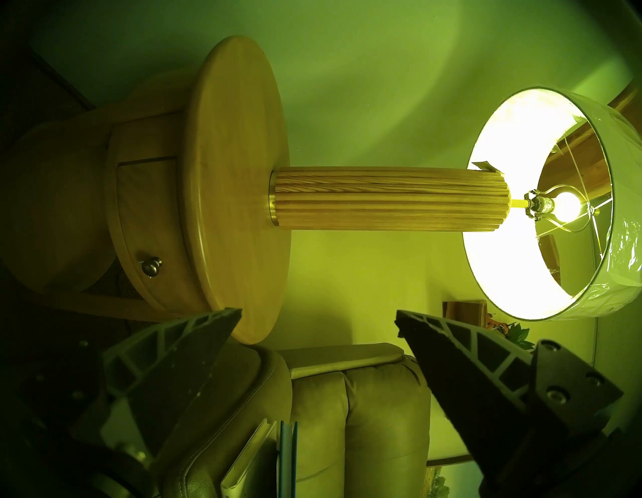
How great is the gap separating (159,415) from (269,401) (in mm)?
411

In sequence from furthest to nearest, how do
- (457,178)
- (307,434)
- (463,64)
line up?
(307,434)
(463,64)
(457,178)

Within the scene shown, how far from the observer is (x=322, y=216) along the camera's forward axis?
0.427 metres

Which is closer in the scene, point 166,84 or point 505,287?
point 166,84

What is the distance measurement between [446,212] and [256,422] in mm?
448

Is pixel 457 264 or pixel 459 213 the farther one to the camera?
pixel 457 264

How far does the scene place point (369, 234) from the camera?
1.292 meters

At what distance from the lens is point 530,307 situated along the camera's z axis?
17.37 inches

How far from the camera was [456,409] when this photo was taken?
0.063 metres

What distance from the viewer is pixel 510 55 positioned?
42.6 centimetres

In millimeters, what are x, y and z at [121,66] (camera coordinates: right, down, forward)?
(-482, -441, 458)

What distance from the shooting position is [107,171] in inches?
8.73

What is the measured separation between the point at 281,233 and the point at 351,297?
80.9 cm

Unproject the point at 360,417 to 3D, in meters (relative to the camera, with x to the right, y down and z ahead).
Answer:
(0.118, 0.488, 0.655)

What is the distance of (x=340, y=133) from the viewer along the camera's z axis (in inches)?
31.89

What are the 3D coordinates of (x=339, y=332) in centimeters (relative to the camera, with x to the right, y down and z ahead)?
(10.1, 42.3, 120.1)

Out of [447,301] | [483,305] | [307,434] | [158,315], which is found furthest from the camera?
[447,301]

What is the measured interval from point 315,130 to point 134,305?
70.8 centimetres

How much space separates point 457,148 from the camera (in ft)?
2.843

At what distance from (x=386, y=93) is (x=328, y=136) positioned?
0.849 ft

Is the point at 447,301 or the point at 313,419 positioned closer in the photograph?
the point at 313,419

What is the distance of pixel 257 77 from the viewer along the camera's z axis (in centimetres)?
33.5

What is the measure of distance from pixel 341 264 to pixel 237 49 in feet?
3.560
